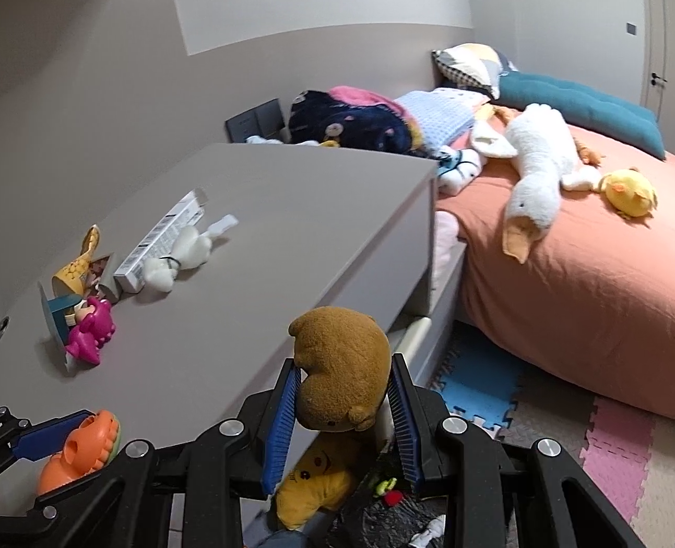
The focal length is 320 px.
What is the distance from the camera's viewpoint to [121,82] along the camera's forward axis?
1.332 ft

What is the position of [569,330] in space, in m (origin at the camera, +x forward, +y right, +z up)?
(0.679, 0.613, -0.142)

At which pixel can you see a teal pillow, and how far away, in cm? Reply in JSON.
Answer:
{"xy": [578, 104], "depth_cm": 117.7}

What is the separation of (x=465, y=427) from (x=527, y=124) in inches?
44.45

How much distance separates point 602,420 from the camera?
0.674 metres

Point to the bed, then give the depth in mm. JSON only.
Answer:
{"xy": [604, 289], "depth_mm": 576}

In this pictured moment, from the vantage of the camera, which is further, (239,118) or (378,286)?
(239,118)

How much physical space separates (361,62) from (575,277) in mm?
960

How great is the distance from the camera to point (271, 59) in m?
0.666

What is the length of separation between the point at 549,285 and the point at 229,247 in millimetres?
714

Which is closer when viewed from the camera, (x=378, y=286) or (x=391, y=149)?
(x=378, y=286)

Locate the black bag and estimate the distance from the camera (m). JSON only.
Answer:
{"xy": [385, 536], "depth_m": 0.599}

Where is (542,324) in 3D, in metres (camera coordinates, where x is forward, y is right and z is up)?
(0.726, 0.550, -0.132)

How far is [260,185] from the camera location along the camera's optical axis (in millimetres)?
419

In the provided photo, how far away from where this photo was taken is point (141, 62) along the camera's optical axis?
419 mm

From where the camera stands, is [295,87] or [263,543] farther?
[295,87]

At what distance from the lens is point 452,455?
68 mm

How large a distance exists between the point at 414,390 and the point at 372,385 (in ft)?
0.046

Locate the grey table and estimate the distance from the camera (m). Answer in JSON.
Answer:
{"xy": [260, 269], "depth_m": 0.286}

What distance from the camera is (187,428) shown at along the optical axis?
0.591ft

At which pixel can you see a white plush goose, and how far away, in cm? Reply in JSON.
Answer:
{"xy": [536, 180], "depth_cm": 68.7}

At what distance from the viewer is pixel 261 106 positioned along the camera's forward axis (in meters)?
0.694

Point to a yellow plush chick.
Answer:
[628, 190]
